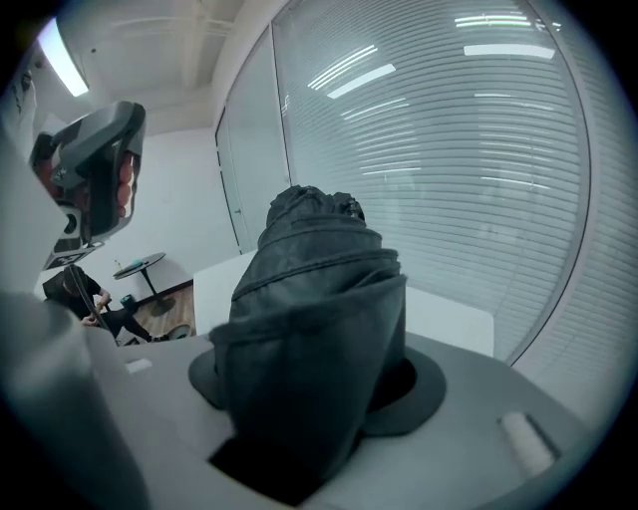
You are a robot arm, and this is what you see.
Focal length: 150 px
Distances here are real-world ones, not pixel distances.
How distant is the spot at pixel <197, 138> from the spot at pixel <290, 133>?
2.668 m
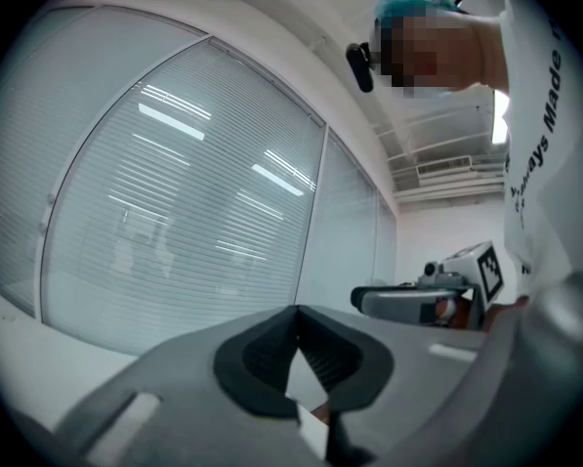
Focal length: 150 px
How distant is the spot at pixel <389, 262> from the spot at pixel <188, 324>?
2.922 m
